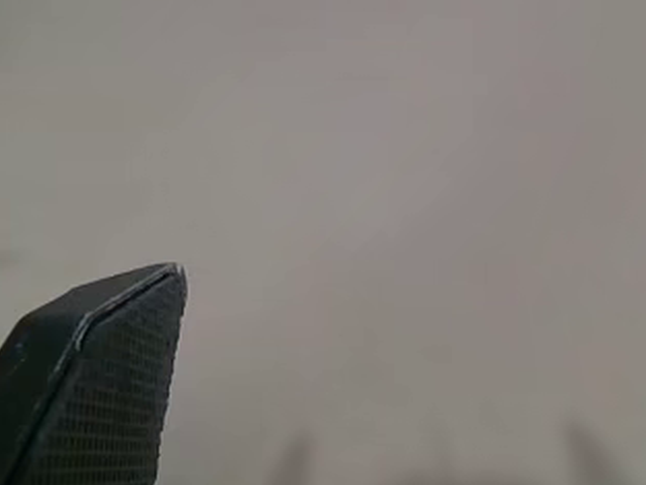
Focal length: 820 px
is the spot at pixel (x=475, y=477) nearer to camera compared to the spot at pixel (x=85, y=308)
no
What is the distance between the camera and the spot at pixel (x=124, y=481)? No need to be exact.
8 cm
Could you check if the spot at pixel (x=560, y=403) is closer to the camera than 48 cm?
yes
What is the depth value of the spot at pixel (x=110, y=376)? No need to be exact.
8 cm
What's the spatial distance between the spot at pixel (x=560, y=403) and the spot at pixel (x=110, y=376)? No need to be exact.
18 cm
